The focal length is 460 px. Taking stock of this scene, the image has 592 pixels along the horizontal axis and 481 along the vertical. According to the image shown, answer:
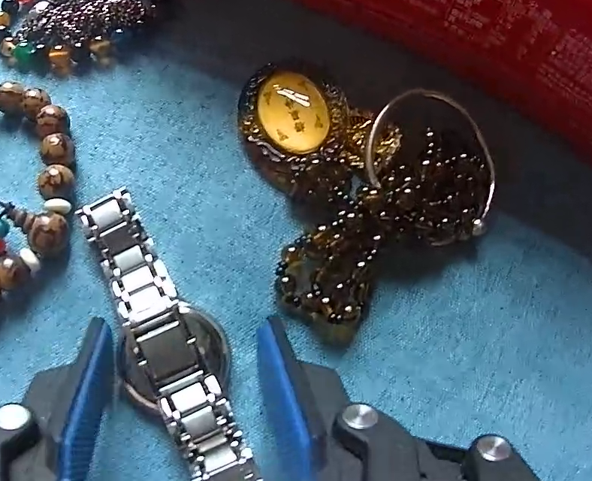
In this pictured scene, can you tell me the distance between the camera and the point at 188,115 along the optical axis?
13.9cm

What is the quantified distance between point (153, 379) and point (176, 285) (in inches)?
1.10

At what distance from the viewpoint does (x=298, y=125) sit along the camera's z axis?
0.134 m

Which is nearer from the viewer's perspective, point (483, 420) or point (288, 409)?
point (288, 409)

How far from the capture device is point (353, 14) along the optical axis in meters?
0.146

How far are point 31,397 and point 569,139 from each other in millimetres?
187

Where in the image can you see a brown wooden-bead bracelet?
(49, 155)

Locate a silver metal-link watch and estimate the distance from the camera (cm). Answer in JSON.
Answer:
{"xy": [143, 282], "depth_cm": 11.9}

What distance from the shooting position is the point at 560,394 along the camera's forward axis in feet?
0.431

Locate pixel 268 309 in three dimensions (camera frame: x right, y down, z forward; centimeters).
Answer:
(-0.7, 1.9, 12.8)

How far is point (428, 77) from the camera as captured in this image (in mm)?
152

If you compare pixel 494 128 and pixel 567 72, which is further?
pixel 494 128

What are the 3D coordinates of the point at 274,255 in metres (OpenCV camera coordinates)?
(-0.006, 0.004, 0.131)

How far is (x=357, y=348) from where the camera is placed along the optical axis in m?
0.128

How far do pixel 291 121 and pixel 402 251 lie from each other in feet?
0.166

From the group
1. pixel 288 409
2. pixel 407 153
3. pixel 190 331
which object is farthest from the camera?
pixel 407 153

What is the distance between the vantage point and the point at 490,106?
0.501 feet

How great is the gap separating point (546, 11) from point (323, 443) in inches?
4.99

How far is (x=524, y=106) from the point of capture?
0.490ft
